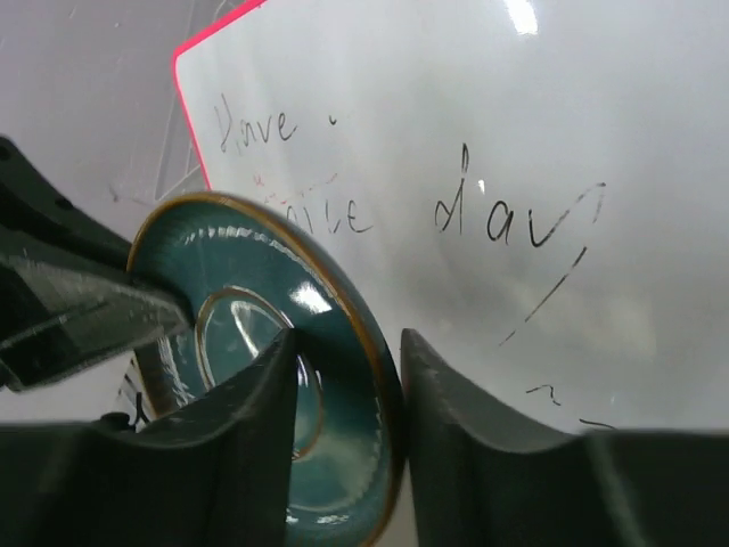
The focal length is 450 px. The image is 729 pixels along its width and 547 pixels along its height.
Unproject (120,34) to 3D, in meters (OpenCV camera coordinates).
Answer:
(-0.385, -0.382, 0.694)

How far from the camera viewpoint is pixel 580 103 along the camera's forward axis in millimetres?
155

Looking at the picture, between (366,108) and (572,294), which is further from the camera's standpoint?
(366,108)

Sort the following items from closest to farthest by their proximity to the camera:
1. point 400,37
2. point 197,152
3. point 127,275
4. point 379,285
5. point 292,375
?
point 292,375 → point 127,275 → point 400,37 → point 379,285 → point 197,152

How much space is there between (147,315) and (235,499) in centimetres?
12.8

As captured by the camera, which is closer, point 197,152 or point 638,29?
point 638,29

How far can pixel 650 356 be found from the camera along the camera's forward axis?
170 millimetres

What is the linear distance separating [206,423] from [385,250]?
198 millimetres

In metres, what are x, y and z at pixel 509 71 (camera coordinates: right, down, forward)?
(0.056, -0.079, 0.170)

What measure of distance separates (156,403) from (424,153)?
0.555 feet

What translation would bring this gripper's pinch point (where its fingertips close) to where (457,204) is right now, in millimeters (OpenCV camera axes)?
(48, -55, 63)

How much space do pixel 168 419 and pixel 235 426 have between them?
0.01 meters

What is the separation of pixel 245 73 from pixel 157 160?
54.3 cm

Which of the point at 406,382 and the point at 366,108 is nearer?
the point at 406,382

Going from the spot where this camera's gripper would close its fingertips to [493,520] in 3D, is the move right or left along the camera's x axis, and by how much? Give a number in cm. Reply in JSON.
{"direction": "right", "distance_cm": 2.1}

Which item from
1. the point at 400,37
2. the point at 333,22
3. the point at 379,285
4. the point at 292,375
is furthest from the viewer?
the point at 379,285

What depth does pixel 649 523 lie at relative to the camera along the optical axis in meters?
0.03

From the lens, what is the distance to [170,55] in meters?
0.74

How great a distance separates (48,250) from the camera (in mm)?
174

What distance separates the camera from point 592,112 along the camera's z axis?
153 mm

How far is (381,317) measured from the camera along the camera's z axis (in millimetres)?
294

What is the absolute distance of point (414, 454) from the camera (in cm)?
12.4

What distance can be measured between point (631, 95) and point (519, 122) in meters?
0.04

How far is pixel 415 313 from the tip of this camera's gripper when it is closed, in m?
0.12

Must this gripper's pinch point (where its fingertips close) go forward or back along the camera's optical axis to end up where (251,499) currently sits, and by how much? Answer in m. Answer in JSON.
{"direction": "back", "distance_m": 0.070}

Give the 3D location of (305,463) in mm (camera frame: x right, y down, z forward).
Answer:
(-21, 67, 160)

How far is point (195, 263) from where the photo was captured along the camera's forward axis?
16.2 centimetres
